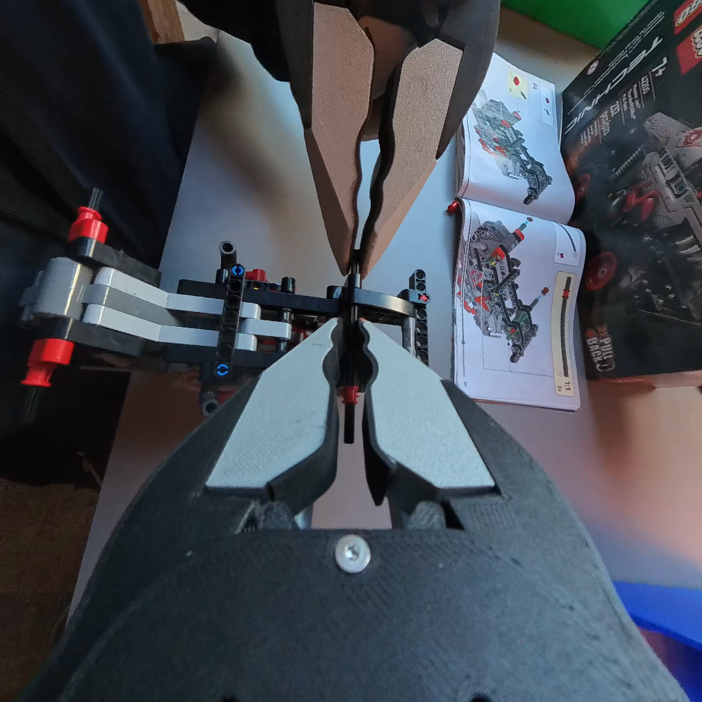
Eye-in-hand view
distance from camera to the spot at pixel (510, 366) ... 26.2 cm
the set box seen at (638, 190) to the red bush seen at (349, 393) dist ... 31.4 cm
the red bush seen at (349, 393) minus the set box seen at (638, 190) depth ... -11.9 cm
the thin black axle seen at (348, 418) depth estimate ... 13.4 cm
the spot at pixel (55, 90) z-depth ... 14.4 cm
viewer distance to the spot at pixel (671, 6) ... 25.0 cm
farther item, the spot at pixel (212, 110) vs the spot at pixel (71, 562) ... the spot at pixel (71, 562)
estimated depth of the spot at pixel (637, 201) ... 25.1 cm
